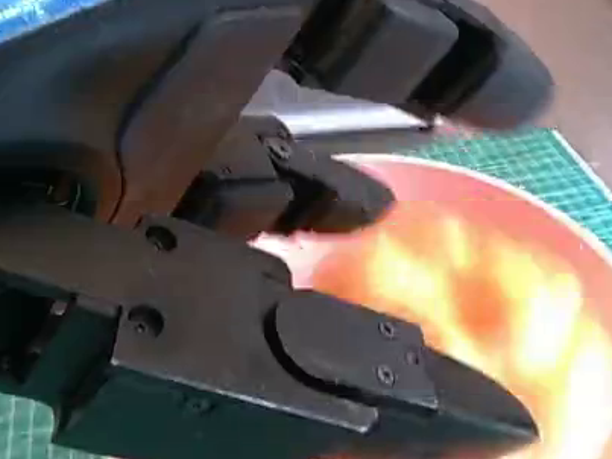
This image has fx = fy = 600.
From the viewpoint of this photo, the point at column 576, row 85 is 1.7 m away.
Straight-line distance, the point at column 565, row 56 to the point at column 574, row 190: 1.6 m.
When the point at column 574, row 190 and the point at column 574, row 102 are compared by camera distance, the farther is the point at column 574, row 102.
The distance of the point at column 593, row 6 from the point at column 558, row 245 is about 2.0 m.
In camera coordinates, the point at column 565, row 56 has a depth of 1.8 m.
Looking at the point at column 593, row 6 and the point at column 558, row 245, the camera sits closer to the point at column 558, row 245.
